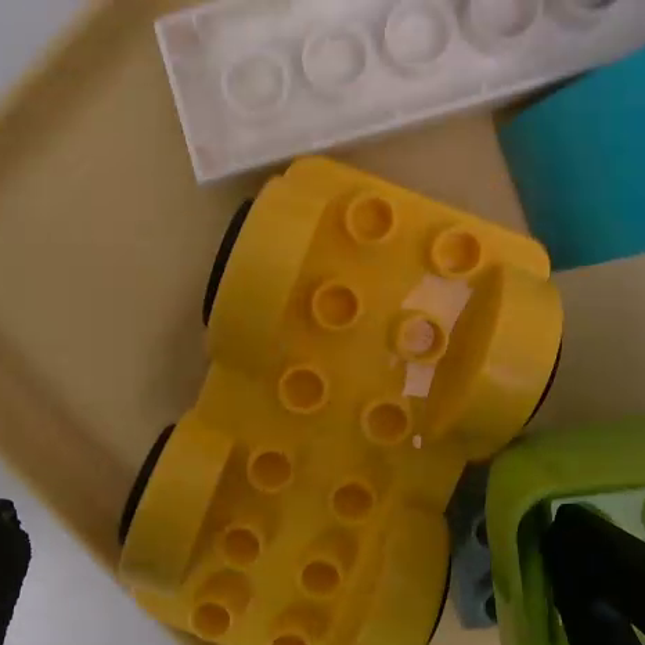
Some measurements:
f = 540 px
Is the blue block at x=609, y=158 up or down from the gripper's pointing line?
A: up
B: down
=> A
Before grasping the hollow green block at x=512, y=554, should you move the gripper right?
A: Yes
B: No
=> A
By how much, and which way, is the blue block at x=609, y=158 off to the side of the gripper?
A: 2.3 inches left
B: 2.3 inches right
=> B
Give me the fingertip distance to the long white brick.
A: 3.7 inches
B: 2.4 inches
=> A
